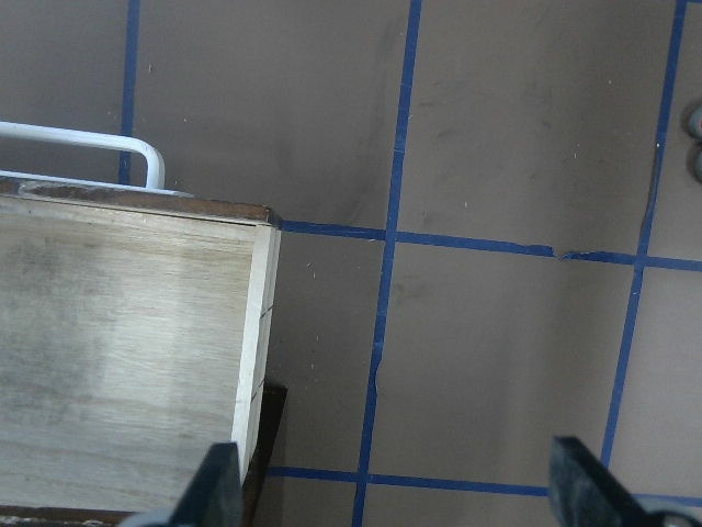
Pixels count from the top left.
TCP lateral offset to the handle ... 8.7 in left
end effector to the handle axial ... 6.4 in
